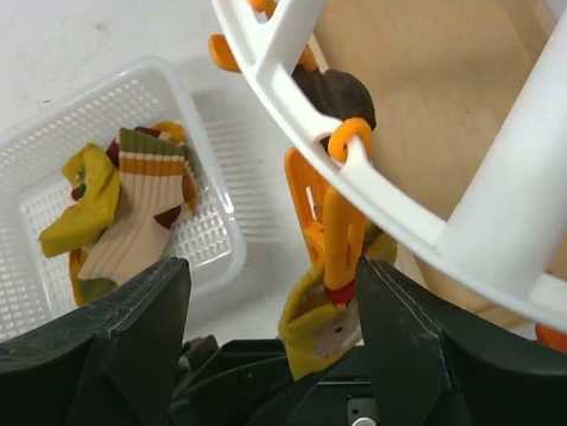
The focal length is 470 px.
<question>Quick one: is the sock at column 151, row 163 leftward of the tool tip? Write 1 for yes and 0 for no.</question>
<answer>1</answer>
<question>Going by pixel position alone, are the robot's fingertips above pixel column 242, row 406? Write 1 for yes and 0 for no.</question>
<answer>1.</answer>
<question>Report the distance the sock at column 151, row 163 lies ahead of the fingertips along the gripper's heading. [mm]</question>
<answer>Approximately 295 millimeters.</answer>
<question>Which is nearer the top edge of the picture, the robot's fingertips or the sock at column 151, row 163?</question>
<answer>The sock at column 151, row 163.</answer>
